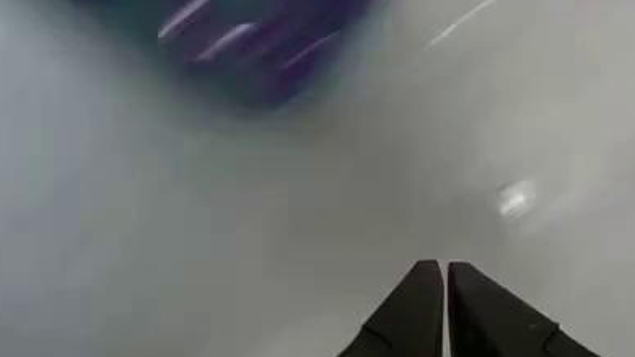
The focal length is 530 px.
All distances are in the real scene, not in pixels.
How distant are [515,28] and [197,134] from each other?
142 mm

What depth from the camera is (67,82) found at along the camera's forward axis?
23.4cm

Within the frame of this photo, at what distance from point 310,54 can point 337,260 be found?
87mm

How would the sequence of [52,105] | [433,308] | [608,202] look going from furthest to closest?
[52,105]
[608,202]
[433,308]

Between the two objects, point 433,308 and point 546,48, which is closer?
point 433,308

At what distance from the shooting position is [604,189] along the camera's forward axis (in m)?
0.213

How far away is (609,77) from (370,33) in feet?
0.348

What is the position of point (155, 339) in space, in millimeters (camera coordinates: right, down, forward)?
(-66, 67, 229)

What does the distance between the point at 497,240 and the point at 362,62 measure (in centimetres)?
9.5

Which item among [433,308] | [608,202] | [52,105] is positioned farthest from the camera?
[52,105]

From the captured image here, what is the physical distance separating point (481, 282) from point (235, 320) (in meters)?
0.155

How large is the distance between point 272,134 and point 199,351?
0.095m

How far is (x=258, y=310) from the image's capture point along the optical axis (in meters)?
0.226

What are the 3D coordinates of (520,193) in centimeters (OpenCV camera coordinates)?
(8.7, 0.6, 21.7)

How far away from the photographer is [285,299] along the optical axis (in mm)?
225

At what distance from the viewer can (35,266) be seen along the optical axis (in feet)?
0.766

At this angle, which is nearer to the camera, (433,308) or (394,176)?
(433,308)

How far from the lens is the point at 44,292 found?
233mm

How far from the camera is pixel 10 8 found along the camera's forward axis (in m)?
0.235

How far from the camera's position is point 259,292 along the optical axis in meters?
0.226

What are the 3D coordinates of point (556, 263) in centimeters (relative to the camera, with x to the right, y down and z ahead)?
(10.3, 3.7, 21.4)

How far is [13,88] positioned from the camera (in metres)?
0.235

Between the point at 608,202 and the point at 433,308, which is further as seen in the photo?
the point at 608,202
